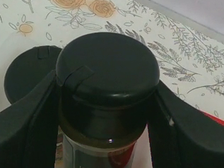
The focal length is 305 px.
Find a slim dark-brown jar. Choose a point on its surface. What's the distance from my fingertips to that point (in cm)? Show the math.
Where the fingertips would meet: pixel (105, 79), depth ≈ 14.9 cm
Slim dark-brown jar: pixel (107, 144), depth ≈ 11.9 cm
Forward = object depth − fingertip depth = 11.9 − 14.9 = -3.0 cm
Right of the fingertips ≈ 0.1 cm
Down from the fingertips ≈ 2.2 cm
Distance = √(forward² + right² + down²) = √((-3.0)² + 0.1² + 2.2²) = 3.7 cm
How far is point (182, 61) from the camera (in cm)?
32.3
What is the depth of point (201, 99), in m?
0.299
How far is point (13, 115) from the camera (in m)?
0.093
